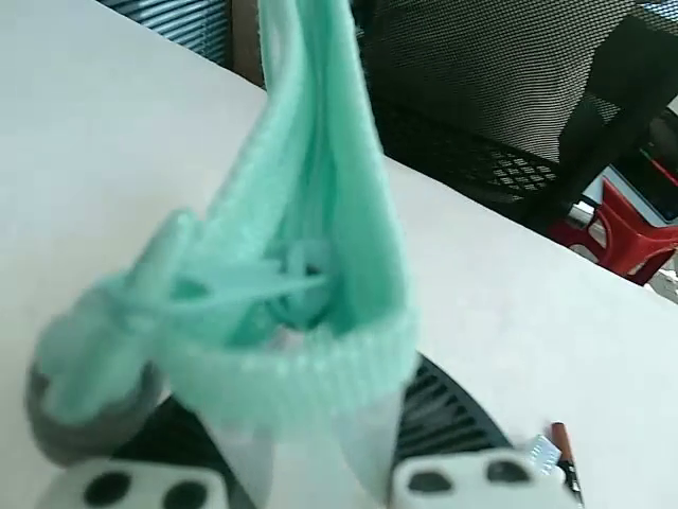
Tell me the distance between the camera and the spot at pixel column 130, row 239. Answer in inches.
12.4in
Estimate the real-world distance between the spot at pixel column 45, row 214 and the spot at pixel column 68, row 64. Answer in inches.
6.5in
Can you estimate how far the spot at pixel column 130, row 239 is from the spot at pixel column 34, row 478? Answer in inches.
5.8in
Need the closer of the spot at pixel column 659, row 402 and the spot at pixel column 34, row 478 to the camera.
The spot at pixel column 34, row 478
